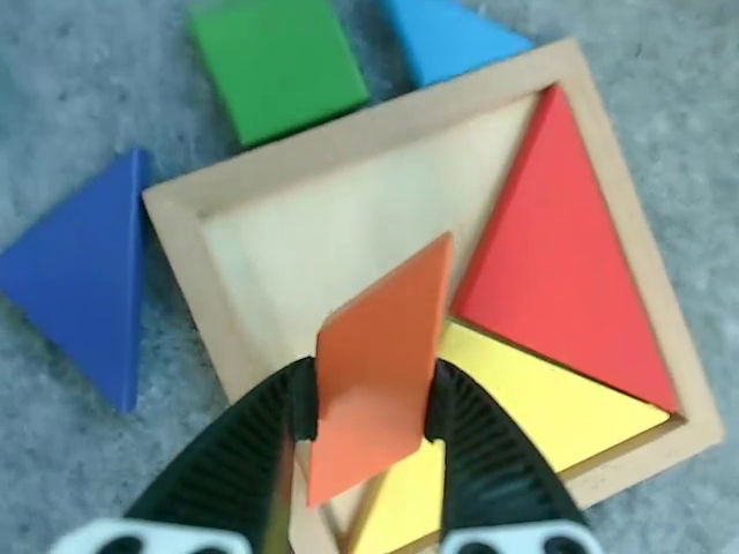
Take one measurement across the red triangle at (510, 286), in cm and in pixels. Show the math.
True span ≈ 5.0 cm
Edges: (451, 309), (619, 247)
Span in pixels = √((619 − 451)² + (309 − 247)²) = 179 px
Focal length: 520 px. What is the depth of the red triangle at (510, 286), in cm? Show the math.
Depth = focal length × true span ÷ span in pixels = 520 × 5.0 ÷ 179 = 14.5 cm
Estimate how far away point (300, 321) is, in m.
0.138
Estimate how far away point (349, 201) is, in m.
0.141
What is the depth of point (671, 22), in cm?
15.6
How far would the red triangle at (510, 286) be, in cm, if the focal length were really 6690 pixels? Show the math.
Depth = focal length × true span ÷ span in pixels = 6690 × 5.0 ÷ 179 = 186.9 cm
